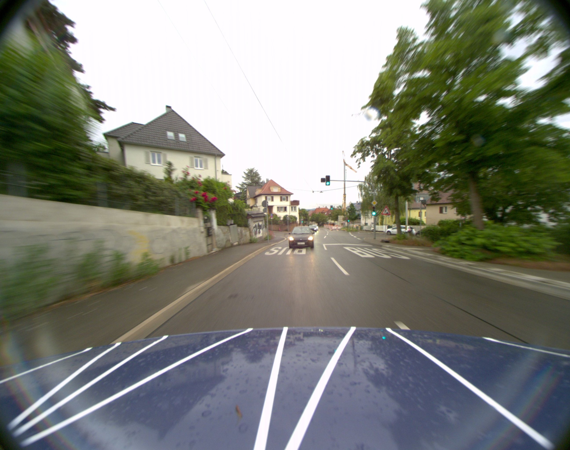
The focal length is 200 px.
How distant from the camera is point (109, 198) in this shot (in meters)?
5.21

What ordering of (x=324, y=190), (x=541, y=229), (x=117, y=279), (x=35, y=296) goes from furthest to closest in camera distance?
(x=324, y=190) → (x=541, y=229) → (x=117, y=279) → (x=35, y=296)

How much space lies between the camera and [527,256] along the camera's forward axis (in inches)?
282

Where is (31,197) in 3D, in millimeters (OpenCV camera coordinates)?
(-4784, -553, 3765)

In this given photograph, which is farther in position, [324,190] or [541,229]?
[324,190]

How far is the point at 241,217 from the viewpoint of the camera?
1622 cm

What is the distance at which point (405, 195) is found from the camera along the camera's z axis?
50.8ft

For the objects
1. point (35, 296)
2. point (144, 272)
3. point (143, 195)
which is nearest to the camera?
point (35, 296)

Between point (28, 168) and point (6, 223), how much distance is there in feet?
3.28

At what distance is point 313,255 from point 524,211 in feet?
46.7

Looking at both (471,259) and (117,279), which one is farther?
(471,259)

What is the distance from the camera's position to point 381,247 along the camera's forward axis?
13.7m

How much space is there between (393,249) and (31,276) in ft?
45.7

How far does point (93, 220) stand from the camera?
473 cm

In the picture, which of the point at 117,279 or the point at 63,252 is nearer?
the point at 63,252

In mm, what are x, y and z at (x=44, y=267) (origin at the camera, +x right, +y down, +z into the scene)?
(-4490, 752, 3723)

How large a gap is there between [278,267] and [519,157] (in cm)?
1060

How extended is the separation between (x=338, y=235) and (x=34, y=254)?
79.7 ft

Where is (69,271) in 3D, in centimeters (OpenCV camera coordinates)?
(-433, 89, 400)

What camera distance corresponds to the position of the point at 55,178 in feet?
13.1

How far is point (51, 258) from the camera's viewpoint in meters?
3.83

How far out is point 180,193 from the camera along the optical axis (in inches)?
365

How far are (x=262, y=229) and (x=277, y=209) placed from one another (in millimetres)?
31571
